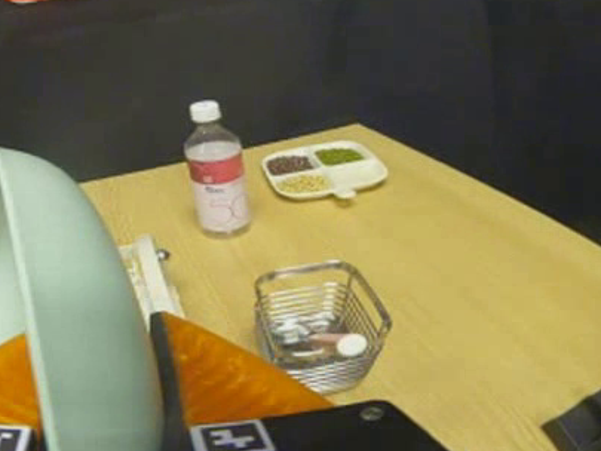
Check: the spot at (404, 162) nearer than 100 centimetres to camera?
yes
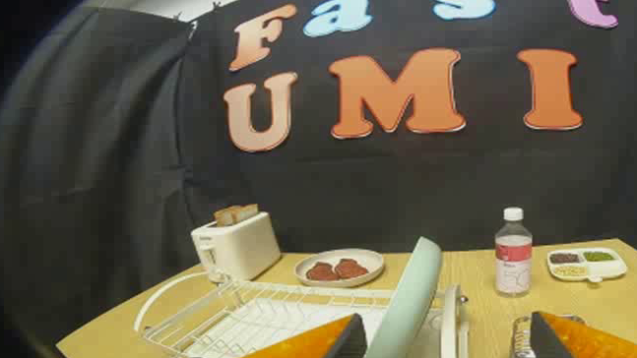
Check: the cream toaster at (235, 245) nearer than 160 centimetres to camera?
yes
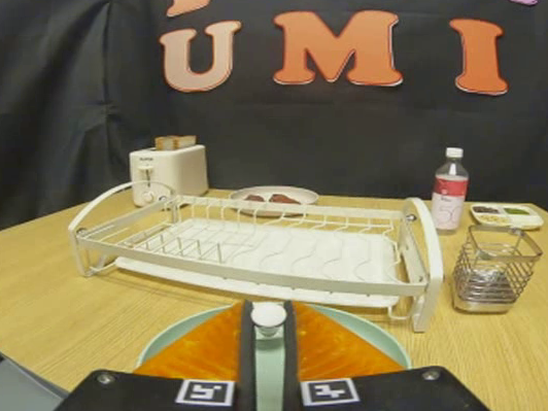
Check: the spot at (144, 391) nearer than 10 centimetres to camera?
yes
